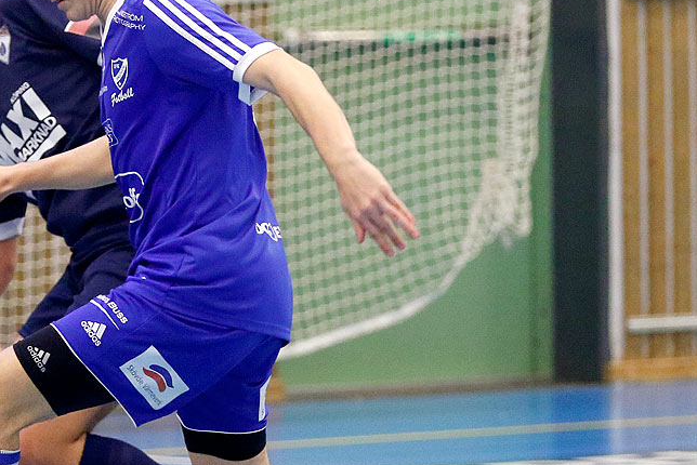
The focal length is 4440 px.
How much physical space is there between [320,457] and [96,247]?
8.93m

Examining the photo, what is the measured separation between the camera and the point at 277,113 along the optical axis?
947 inches

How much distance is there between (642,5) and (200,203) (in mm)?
17287

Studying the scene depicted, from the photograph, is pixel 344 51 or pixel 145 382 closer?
pixel 145 382

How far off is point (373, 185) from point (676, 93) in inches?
723

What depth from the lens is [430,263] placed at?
24831mm

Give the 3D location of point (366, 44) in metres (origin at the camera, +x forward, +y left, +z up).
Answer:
(24.60, -0.10, 1.04)

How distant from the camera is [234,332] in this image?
8.32 m

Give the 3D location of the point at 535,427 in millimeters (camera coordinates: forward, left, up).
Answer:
(20784, -873, -914)

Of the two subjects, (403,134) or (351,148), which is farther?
(403,134)

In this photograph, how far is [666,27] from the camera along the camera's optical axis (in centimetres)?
2557

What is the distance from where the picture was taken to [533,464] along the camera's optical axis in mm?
17889

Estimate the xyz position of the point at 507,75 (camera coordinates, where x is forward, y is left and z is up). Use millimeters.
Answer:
(24243, -864, 858)

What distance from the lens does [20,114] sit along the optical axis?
9.86m

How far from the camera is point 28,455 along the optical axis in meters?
9.78

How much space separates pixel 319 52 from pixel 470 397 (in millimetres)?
2073

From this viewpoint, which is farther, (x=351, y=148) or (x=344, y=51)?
(x=344, y=51)

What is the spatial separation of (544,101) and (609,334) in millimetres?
1469

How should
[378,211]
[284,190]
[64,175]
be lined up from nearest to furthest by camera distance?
1. [378,211]
2. [64,175]
3. [284,190]

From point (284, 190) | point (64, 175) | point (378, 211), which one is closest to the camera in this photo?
point (378, 211)

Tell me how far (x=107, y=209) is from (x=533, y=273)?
16291 millimetres

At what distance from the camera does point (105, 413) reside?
988 centimetres

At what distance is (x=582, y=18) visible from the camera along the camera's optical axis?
25.4m
